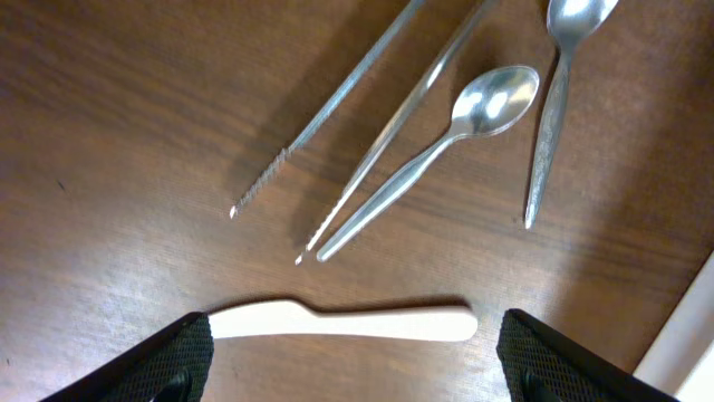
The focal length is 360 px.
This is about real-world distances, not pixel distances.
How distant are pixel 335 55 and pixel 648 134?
0.163 metres

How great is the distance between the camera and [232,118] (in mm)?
187

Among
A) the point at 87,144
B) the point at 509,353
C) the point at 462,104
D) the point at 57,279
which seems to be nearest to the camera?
the point at 509,353

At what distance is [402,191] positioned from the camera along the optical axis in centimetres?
19.5

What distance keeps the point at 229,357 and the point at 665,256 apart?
0.268m

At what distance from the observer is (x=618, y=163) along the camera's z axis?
0.187 metres

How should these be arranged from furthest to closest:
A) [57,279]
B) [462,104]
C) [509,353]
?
[57,279], [462,104], [509,353]

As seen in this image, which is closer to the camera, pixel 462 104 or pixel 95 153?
pixel 462 104

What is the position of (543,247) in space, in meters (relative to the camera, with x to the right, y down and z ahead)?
(0.104, 0.025, 0.203)

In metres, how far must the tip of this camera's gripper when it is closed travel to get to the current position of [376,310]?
0.128

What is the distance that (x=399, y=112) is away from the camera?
183 mm

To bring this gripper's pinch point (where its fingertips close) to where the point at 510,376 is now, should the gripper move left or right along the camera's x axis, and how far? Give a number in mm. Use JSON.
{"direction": "right", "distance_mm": 39}

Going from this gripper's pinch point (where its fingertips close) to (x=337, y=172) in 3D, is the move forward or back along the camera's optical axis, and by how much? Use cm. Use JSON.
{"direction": "forward", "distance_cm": 9.8}

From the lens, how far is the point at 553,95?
177mm

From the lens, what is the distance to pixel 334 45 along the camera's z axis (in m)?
0.175

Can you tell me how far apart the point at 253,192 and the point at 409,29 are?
0.377ft

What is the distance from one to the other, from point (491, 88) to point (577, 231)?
0.319ft

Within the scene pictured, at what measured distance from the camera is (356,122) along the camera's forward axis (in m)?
0.185

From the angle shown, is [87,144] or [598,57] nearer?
[598,57]

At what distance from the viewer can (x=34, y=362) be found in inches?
9.58

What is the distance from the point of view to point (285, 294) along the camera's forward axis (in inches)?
8.57

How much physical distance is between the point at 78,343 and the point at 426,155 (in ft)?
0.834

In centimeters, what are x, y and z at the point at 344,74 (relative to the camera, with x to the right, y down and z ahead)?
(-0.7, -6.3, 17.9)

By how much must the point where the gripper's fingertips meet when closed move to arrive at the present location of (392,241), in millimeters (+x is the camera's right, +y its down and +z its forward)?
(20, -11, 109)

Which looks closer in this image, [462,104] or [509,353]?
[509,353]

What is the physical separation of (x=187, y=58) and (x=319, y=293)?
14.5cm

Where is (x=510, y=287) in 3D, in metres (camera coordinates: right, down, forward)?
(0.089, 0.050, 0.211)
